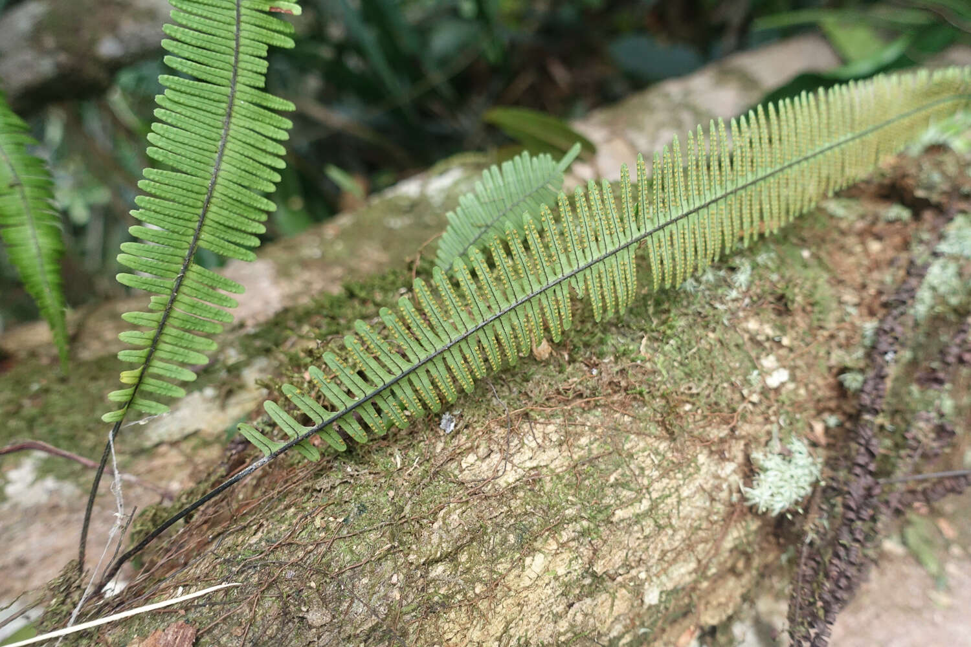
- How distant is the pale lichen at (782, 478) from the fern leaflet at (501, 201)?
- It comes to 11.4 centimetres.
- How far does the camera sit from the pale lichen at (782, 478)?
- About 18.2 centimetres from the camera.
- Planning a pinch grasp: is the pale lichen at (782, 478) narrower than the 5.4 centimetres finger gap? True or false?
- True
